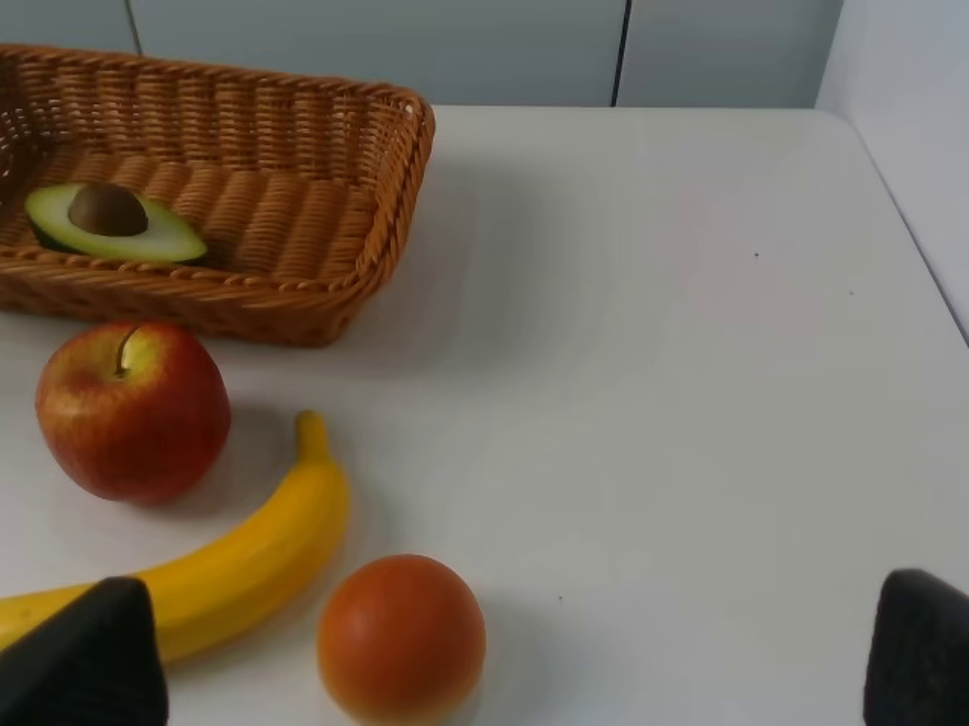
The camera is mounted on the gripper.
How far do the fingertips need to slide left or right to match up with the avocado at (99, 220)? It's 7.8 inches to the left.
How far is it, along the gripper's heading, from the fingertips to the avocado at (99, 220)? 14.4 inches forward.
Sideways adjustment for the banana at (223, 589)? About 4.2 inches to the left.
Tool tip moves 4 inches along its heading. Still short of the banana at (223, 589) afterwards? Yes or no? Yes
